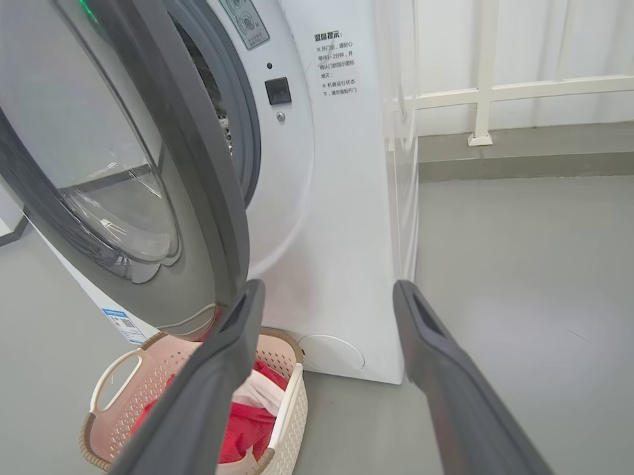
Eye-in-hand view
Q1. Check whether the distance from the camera to the spot at x=344, y=177 is below 81 centimetres.
A1. Yep

Q2. Is it the case that the spot at x=304, y=175 lies farther from the camera than the spot at x=619, y=359?
A2. Nope

Q3. Checking: how far is the spot at x=531, y=140 from my camera right now? Round it. Spell it out.
A3. One hundred twelve centimetres

Q4. Depth-wise, the spot at x=481, y=310 or the spot at x=329, y=68: which comes first?
A4. The spot at x=329, y=68

